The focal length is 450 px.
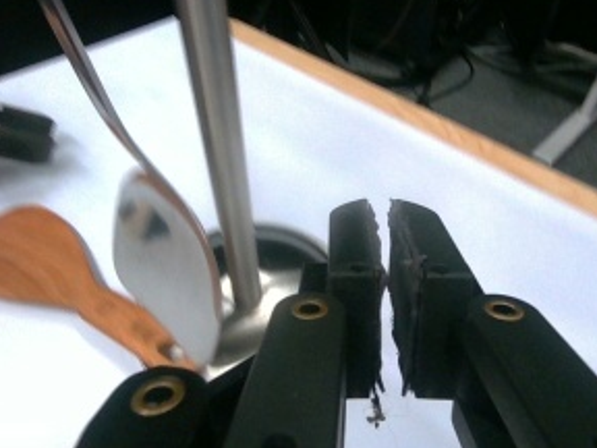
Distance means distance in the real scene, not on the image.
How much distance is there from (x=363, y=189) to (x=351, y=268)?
1.042 feet

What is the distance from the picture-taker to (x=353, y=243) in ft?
0.288

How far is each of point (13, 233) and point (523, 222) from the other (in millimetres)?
402

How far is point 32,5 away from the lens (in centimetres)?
125.5

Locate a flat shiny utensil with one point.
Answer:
[166, 268]

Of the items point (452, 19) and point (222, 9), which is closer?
point (222, 9)

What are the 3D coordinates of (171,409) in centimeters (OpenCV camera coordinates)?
(-1.5, 2.2, 5.5)

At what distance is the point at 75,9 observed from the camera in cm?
133.2

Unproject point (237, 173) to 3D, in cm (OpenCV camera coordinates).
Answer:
(-2.8, -2.4, 21.5)

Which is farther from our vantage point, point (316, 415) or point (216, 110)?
point (216, 110)

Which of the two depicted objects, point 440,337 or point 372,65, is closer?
point 440,337

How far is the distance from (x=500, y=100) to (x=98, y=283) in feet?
5.395

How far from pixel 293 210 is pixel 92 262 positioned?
0.156m

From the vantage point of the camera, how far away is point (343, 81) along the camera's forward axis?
531 mm

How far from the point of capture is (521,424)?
0.168 ft

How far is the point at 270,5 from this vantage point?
153.6 cm

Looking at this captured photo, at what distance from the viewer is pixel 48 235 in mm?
352

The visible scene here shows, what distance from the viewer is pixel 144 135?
44.4 cm
